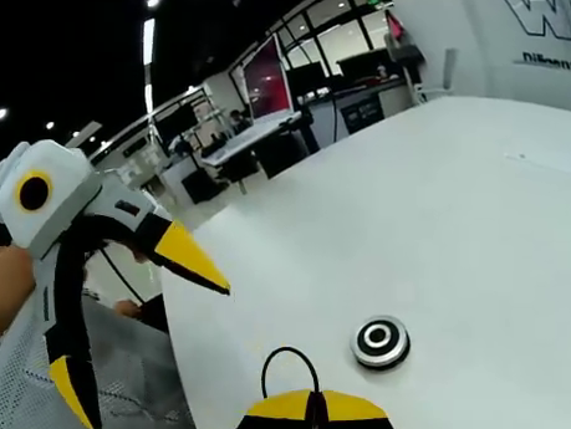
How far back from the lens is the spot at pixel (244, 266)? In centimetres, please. 35.4 centimetres
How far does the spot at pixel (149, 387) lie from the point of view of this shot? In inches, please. 8.4 inches
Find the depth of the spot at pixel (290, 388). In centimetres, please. 17.2 centimetres
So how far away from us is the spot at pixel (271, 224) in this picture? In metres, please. 0.428 metres
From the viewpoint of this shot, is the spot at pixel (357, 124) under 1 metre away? No
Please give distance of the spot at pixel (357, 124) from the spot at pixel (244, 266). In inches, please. 77.6 inches
